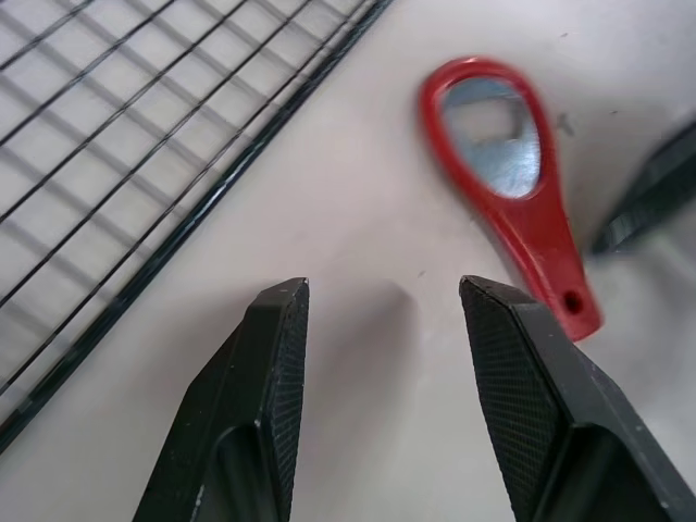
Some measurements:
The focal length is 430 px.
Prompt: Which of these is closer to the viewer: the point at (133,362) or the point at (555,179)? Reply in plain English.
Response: Of the point at (133,362) and the point at (555,179), the lower depth value goes to the point at (133,362).

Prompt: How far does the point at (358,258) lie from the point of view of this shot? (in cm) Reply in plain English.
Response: Looking through the camera, the point at (358,258) is about 11.0 cm away.

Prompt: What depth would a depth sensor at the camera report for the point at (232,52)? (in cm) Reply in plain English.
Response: The depth at the point at (232,52) is 11.5 cm.

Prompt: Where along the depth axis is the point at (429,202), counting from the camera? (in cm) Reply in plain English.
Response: The point at (429,202) appears at a camera distance of 11.9 cm.

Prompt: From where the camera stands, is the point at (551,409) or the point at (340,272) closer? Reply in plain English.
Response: Of the point at (551,409) and the point at (340,272), the camera is closer to the point at (551,409).

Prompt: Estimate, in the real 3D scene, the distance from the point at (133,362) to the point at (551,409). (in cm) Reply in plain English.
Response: From the point at (133,362) to the point at (551,409) it is 8.1 cm.

